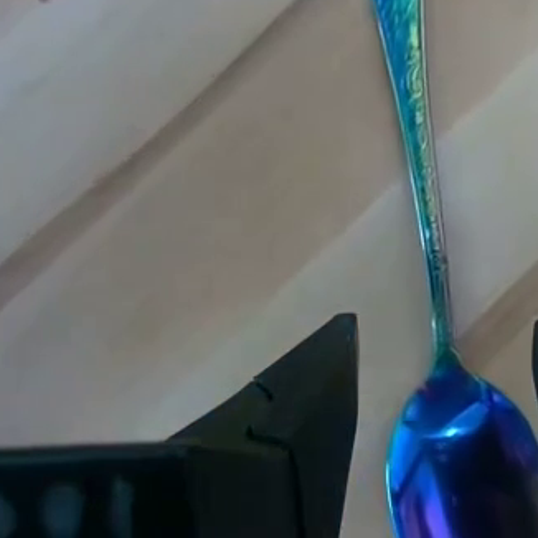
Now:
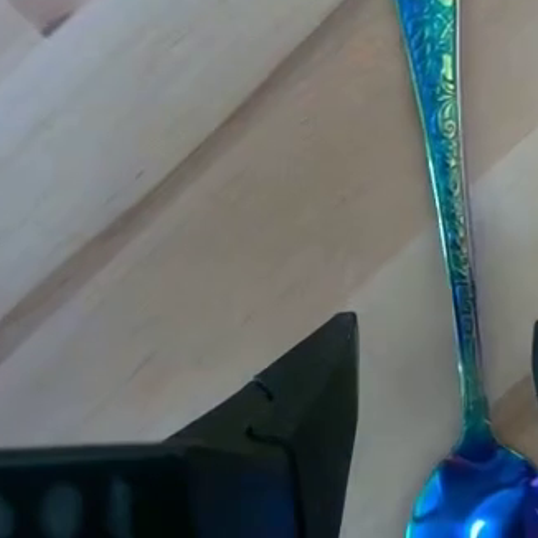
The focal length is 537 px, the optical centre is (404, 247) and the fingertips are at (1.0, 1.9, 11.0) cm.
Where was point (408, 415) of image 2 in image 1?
[384, 348]
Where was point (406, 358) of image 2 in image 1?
[379, 297]
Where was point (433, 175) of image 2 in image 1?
[403, 131]
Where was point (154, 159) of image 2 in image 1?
[144, 119]
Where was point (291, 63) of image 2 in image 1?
[275, 28]
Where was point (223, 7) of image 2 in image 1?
out of view
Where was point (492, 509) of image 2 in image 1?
[464, 419]
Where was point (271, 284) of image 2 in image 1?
[255, 237]
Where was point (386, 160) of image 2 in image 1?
[361, 118]
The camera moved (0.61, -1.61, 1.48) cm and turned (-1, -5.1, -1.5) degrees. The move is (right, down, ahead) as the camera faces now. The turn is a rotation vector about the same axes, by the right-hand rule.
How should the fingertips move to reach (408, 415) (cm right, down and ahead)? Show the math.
Match in image 1: (384, 348)
Lens distortion: small
Corrected for the turn = (384, 348) rotated by (1, 5.1, 1.5) degrees = (429, 338)
Disparity in y = 338 − 415 = -77 px
Pixels from centre = 338 − 247 = 91 px
Depth = (focal length × move down − pixels from centre × move ahead) ÷ disparity = (537 × (-1.61) − 91 × 1.48) ÷ (-77) = (-864.57 − 134.68) ÷ (-77) = -999.25 ÷ (-77) = 13.0 cm
Right of the camera = (x − centre x) × depth ÷ focal length = (408 − 404) × 13.0 ÷ 537 = 0.1 cm
Down from the camera = (y − centre y) × depth ÷ focal length = (415 − 247) × 13.0 ÷ 537 = 4.1 cm
From the fingertips = (right, down, depth) − fingertips = (0.1, 4.1, 13.0) − (1.0, 1.9, 11.0) = (-0.9, 2.2, 2.0) cm
Between the fingers? no
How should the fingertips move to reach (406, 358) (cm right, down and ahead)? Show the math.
Match in image 1: (379, 297)
Lens distortion: small
Corrected for the turn = (379, 297) rotated by (1, 5.1, 1.5) degrees = (426, 287)
Disparity in y = 287 − 358 = -71 px
Pixels from centre = 287 − 247 = 40 px
Depth = (focal length × move down − pixels from centre × move ahead) ÷ disparity = (537 × (-1.61) − 40 × 1.48) ÷ (-71) = (-864.57 − 59.2) ÷ (-71) = -923.77 ÷ (-71) = 13.0 cm
Right of the camera = (x − centre x) × depth ÷ focal length = (406 − 404) × 13.0 ÷ 537 = 0.0 cm
Down from the camera = (y − centre y) × depth ÷ focal length = (358 − 247) × 13.0 ÷ 537 = 2.7 cm
From the fingertips = (right, down, depth) − fingertips = (0.0, 2.7, 13.0) − (1.0, 1.9, 11.0) = (-1.0, 0.8, 2.0) cm
Between the fingers? no
